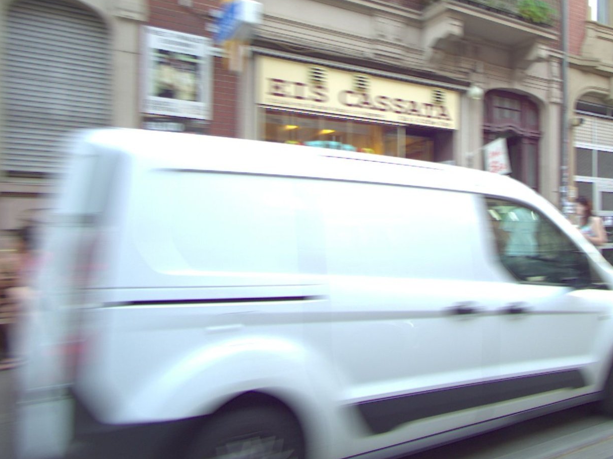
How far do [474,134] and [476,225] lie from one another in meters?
5.89

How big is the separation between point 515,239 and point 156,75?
15.4ft

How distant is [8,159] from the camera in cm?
549

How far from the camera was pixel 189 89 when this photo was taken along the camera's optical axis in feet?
20.2

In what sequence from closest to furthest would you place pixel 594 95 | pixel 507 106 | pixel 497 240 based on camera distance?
pixel 497 240
pixel 507 106
pixel 594 95

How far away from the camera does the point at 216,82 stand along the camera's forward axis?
634cm

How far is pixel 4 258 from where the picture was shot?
5.09m

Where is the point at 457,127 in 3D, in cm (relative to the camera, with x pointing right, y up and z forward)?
(255, 165, 815)

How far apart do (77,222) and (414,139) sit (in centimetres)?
767

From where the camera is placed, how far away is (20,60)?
554 cm

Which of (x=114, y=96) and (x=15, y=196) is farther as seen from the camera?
(x=114, y=96)

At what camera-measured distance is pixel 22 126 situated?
559 centimetres

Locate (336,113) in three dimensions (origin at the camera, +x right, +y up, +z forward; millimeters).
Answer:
(445, 1611, 7116)

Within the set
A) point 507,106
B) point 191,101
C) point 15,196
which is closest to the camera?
point 15,196

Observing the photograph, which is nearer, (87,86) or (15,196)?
(15,196)

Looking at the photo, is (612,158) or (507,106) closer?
(507,106)

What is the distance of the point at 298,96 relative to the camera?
6.85 metres

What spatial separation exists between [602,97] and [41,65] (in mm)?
10423

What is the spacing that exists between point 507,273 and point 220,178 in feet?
5.74

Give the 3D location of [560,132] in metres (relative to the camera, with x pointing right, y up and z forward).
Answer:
(4.93, 1.81, 9.25)

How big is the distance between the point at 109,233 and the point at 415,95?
6.63 meters

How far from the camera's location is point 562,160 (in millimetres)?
9424

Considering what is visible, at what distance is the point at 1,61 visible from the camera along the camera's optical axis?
18.1 feet
